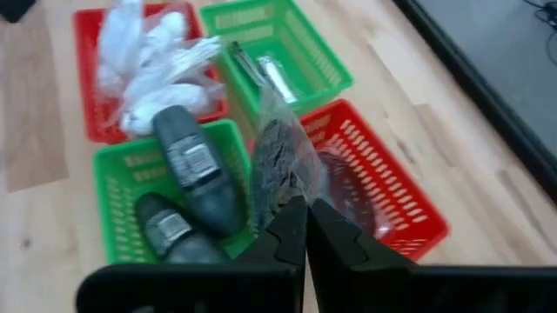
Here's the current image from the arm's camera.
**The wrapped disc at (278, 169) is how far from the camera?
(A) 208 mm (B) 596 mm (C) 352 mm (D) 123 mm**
(D) 123 mm

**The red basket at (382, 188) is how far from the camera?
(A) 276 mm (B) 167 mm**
(A) 276 mm

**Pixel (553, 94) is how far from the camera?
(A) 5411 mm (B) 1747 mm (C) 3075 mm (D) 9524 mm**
(B) 1747 mm

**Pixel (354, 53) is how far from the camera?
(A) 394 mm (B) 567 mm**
(A) 394 mm

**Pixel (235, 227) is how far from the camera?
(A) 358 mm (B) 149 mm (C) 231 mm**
(C) 231 mm

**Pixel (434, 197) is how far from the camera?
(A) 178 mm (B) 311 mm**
(B) 311 mm

